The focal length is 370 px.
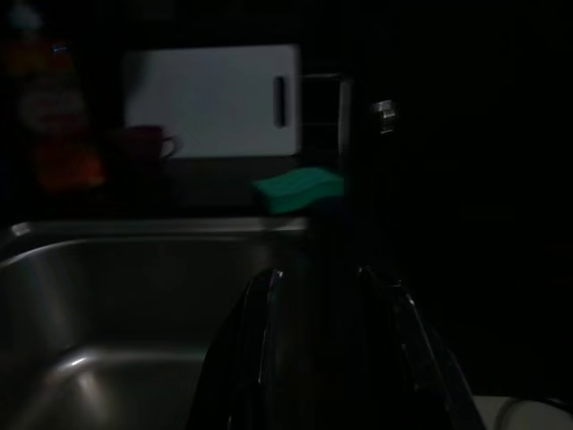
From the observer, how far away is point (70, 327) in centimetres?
48.6

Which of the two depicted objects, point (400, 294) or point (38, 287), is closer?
point (400, 294)

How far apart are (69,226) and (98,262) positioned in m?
0.06

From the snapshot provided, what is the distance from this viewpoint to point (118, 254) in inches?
18.26

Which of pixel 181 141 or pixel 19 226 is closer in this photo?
pixel 19 226

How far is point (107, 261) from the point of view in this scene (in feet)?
1.53

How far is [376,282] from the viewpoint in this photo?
9.7cm

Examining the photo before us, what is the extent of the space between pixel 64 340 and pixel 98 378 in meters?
0.07

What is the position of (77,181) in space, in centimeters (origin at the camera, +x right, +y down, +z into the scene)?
(-30.8, -4.5, 52.0)

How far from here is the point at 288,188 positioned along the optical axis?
451 mm

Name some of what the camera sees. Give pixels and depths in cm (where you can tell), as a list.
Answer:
- green sponge (297,191): 44.4 cm
- white cutting board (211,100)

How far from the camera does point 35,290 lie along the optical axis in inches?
17.32

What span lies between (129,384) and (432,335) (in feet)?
1.74

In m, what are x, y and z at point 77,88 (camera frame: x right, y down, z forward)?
(-0.293, -0.171, 0.494)

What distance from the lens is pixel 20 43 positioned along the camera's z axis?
43.9 centimetres

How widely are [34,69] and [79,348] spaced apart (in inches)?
14.73

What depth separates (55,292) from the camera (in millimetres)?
458
